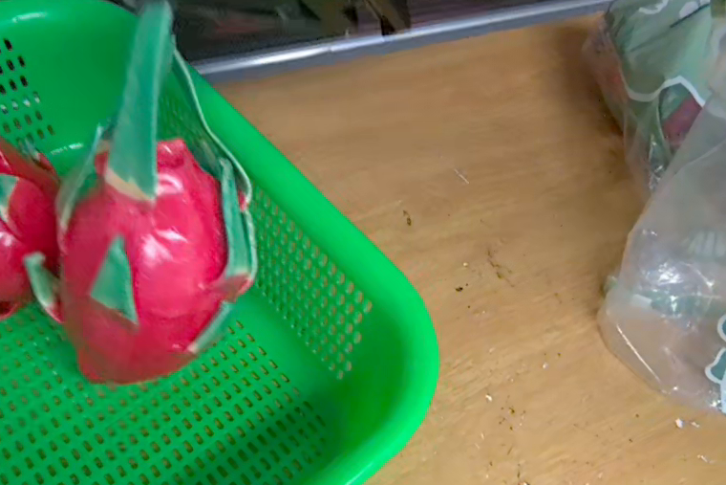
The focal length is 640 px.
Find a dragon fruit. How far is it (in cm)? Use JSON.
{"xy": [155, 226], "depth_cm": 29.3}
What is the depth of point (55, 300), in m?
0.324
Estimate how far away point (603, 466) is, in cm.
38.9
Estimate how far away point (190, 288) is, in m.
0.305
